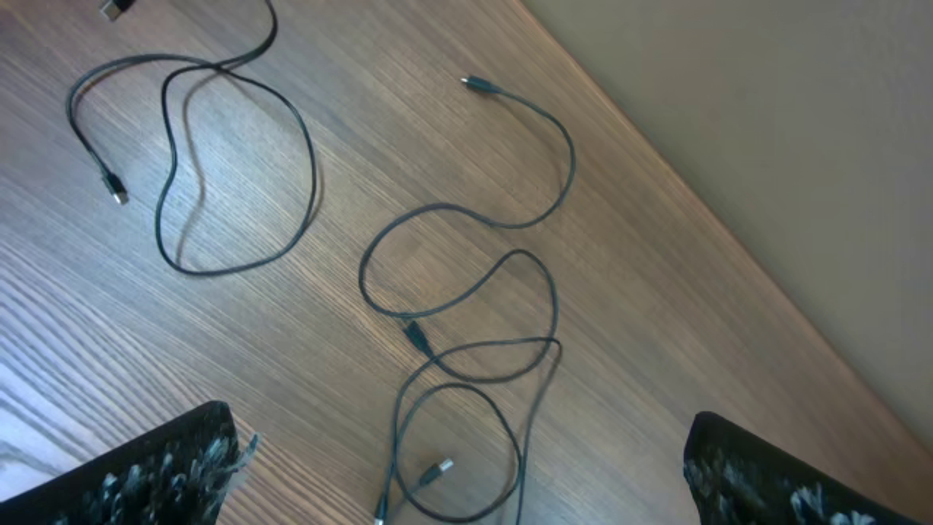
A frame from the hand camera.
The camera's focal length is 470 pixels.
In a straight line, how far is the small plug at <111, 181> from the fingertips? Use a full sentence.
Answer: Measured at the fingertips, my distance to the small plug at <111, 181> is 424 millimetres.
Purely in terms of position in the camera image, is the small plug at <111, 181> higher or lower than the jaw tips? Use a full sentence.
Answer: The small plug at <111, 181> is higher in the camera image.
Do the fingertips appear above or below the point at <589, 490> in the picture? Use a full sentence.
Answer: The fingertips appear above the point at <589, 490> in the picture.
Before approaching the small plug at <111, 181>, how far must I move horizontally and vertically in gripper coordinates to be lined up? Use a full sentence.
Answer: In gripper coordinates, pointing the fingers straight at the small plug at <111, 181> calls for a shift of 293 millimetres left and 37 millimetres down.
